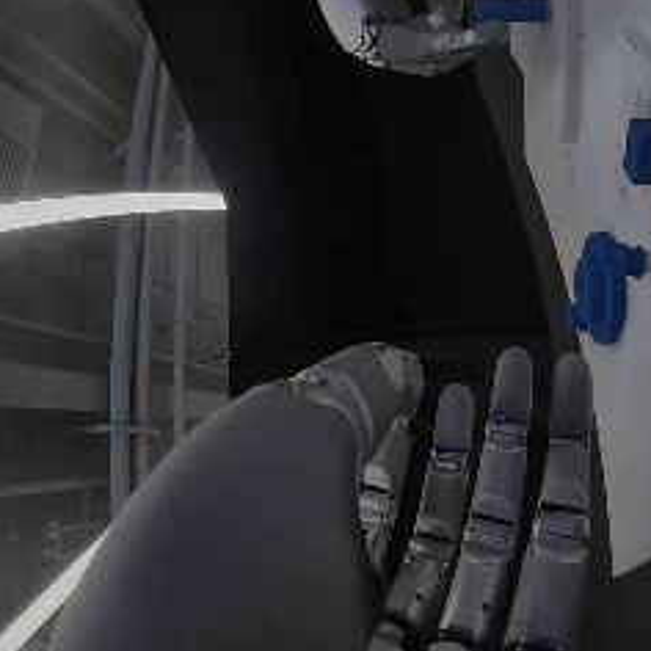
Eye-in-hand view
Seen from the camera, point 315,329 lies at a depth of 143.9 centimetres.
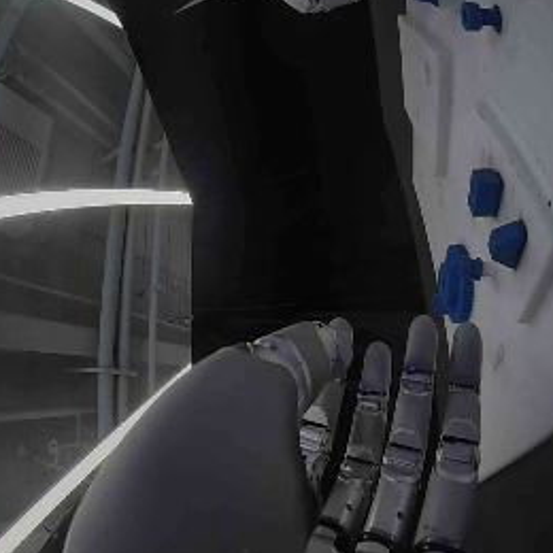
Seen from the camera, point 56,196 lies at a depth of 134.4 centimetres.
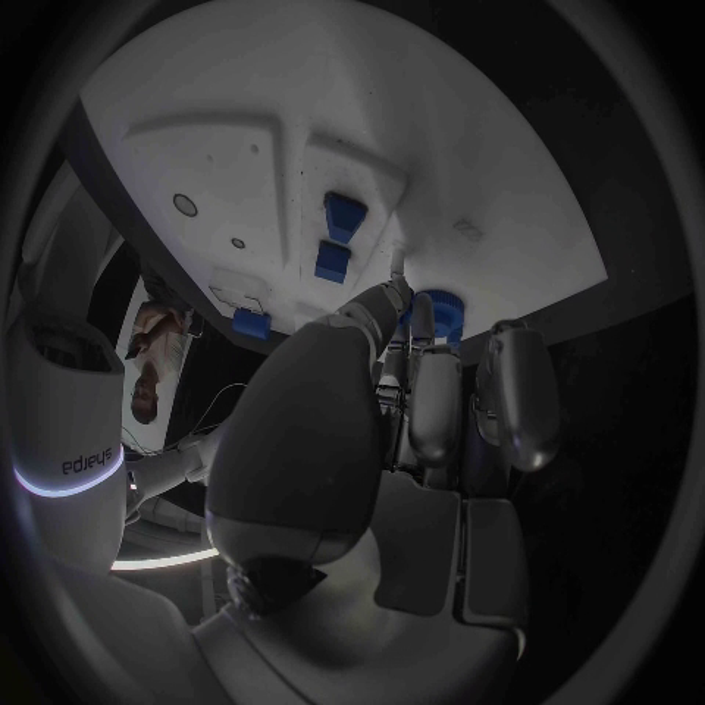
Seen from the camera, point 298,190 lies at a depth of 10.0 centimetres.
